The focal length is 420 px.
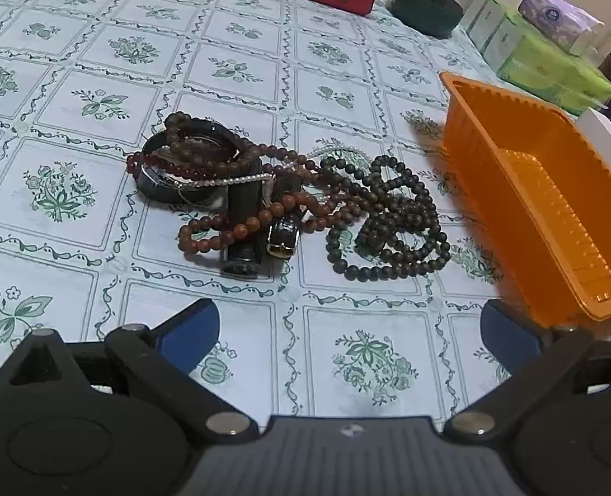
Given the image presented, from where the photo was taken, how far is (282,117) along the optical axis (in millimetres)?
326

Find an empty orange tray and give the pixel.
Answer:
[541,194]

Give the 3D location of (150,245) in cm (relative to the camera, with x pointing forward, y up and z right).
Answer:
(22.2, 0.0, -8.7)

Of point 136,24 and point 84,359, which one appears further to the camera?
point 136,24

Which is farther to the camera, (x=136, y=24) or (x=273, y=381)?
(x=136, y=24)

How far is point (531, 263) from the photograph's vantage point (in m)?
0.269

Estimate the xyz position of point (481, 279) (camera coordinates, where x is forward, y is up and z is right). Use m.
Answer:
(0.289, -0.025, 0.129)

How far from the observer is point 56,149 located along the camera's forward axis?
0.755ft

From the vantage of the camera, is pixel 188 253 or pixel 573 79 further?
pixel 573 79

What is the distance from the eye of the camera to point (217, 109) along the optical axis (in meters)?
0.305

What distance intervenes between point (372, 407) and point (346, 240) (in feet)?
0.364

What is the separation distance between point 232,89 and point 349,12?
0.316m

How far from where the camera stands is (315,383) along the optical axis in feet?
0.689

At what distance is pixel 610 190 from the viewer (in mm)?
349

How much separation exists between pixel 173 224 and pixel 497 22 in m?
0.631

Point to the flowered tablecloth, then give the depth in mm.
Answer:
[83, 32], 301 mm

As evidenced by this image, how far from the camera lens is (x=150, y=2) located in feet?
1.204

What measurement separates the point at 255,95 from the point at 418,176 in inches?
6.09

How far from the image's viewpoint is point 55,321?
0.585ft

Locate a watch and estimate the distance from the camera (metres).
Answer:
[283,235], 0.222 metres
